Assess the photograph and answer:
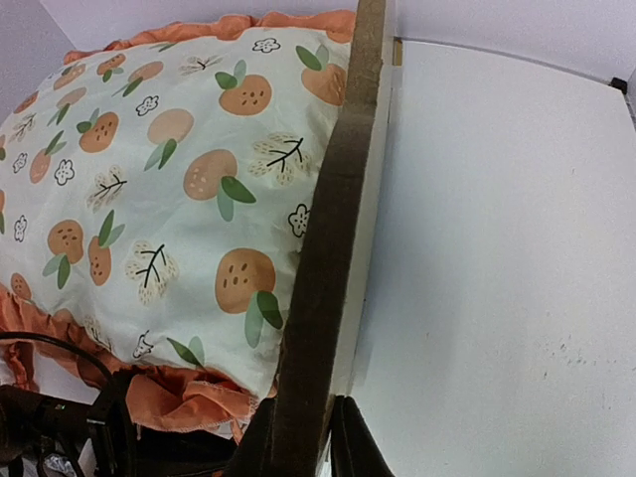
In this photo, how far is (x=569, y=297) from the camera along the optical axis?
0.276m

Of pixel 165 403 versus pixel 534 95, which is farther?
pixel 534 95

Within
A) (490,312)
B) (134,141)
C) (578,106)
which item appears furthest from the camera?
(578,106)

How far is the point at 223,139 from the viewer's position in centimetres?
22.2

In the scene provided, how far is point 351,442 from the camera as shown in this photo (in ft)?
0.227

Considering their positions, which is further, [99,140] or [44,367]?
[44,367]

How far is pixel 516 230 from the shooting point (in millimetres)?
314

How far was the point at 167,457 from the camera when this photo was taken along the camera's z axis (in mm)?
179

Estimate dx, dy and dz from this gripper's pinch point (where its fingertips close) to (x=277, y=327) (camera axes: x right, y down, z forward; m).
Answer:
(-0.018, -0.003, 0.093)

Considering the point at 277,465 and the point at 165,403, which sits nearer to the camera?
the point at 277,465

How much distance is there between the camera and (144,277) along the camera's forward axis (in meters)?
0.200

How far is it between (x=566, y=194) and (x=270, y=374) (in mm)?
368

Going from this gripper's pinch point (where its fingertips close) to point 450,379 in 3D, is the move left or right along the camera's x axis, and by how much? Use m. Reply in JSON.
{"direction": "right", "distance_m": 0.127}

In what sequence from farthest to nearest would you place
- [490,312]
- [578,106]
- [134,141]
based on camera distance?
[578,106]
[490,312]
[134,141]

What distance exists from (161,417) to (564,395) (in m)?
0.347

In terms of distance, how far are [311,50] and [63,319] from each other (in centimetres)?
31.2

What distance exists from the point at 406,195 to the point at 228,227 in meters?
0.214

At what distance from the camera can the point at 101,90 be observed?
0.851 ft

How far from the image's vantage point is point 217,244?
0.200 meters

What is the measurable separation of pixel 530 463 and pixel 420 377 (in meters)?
0.147

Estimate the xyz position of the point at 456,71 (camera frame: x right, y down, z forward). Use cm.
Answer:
(20.4, -23.5, 40.8)

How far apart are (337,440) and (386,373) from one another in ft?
0.765

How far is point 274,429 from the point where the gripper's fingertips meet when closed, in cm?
2.7

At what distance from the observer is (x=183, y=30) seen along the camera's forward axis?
0.302 meters

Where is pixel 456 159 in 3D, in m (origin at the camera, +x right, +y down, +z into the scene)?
(0.165, -0.090, 0.356)

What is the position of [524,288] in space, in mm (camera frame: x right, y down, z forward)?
(211, 49, 290)

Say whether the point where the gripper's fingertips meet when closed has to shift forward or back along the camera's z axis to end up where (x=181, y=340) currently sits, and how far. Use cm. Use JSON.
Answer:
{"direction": "forward", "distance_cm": 9.6}
